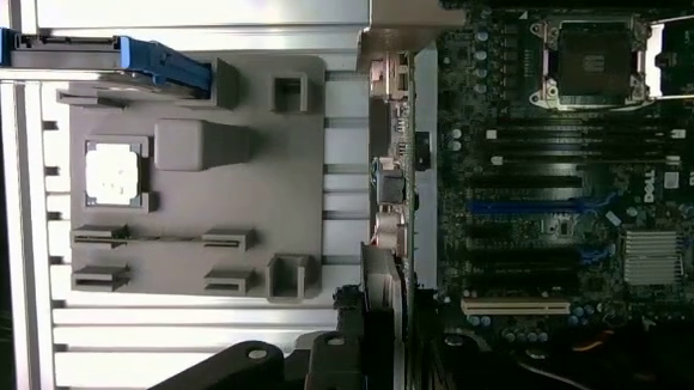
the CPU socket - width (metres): 0.080
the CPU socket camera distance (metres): 0.376
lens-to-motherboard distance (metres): 0.379
